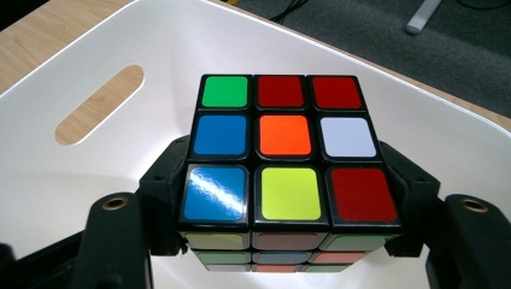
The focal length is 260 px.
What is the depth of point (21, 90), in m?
0.155
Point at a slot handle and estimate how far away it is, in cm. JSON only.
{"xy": [99, 104], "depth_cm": 33.2}
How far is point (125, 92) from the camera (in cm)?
33.9
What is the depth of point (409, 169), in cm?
7.8
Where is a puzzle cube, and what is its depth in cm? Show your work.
Pixel: (283, 149)
Opposite edges: (183, 173), (386, 173)
Span in the image = 386 - 183 = 203 px
Actual span ~ 6.2 cm
Distance = focal length * actual span / span in the image = 260 * 6.2 / 203 = 7.9 cm
